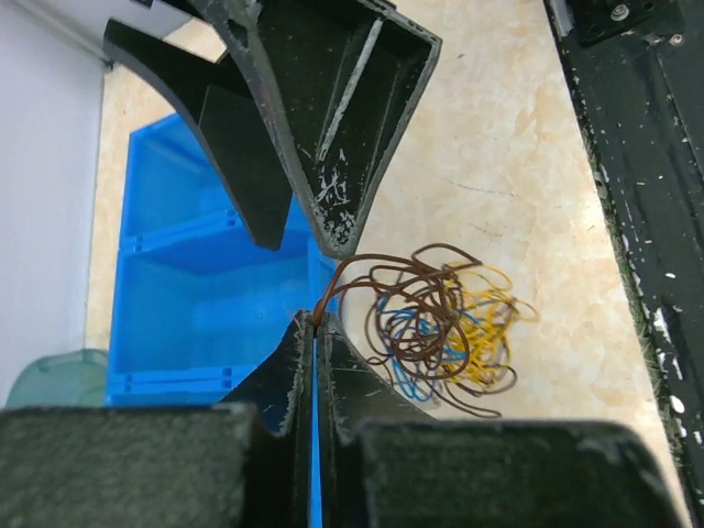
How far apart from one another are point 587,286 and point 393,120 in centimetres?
30.8

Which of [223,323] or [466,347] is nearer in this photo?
[466,347]

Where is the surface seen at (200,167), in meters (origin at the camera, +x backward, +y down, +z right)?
(-0.636, -0.132, -0.208)

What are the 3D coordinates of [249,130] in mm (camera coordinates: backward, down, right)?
(-223, -63, -49)

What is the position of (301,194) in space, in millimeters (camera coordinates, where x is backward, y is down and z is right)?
(-156, -23, -17)

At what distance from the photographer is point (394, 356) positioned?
45.2 cm

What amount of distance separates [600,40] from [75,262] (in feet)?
2.530

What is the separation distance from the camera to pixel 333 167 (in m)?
0.159

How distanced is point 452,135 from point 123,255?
38.1 centimetres

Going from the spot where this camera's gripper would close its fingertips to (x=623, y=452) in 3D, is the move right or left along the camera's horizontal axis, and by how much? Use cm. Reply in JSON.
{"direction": "right", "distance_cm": 3.1}

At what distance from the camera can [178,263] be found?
55.1 centimetres

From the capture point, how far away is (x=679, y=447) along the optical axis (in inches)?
13.94

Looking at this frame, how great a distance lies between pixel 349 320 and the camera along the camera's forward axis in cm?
49.8

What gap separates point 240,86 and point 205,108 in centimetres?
2.1

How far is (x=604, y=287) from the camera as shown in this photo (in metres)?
0.399

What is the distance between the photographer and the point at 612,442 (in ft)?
0.120

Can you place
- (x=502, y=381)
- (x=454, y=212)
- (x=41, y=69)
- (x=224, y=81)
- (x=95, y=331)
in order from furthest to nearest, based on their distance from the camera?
(x=41, y=69), (x=95, y=331), (x=454, y=212), (x=502, y=381), (x=224, y=81)

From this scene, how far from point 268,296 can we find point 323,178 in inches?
16.02

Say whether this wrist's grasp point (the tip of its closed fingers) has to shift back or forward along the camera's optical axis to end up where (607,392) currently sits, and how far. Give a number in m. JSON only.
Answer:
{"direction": "forward", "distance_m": 0.233}

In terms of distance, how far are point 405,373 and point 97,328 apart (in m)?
0.500

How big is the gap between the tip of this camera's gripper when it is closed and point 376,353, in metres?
0.336

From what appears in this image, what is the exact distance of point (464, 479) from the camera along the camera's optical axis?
0.109ft

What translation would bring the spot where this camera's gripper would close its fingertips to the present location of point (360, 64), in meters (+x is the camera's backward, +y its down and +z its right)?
(-0.001, -0.082, 0.014)

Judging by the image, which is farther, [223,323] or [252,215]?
[223,323]

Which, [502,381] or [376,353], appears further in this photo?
[376,353]

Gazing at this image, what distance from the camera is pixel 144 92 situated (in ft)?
2.538

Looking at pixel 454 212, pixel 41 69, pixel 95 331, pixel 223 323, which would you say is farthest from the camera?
pixel 41 69
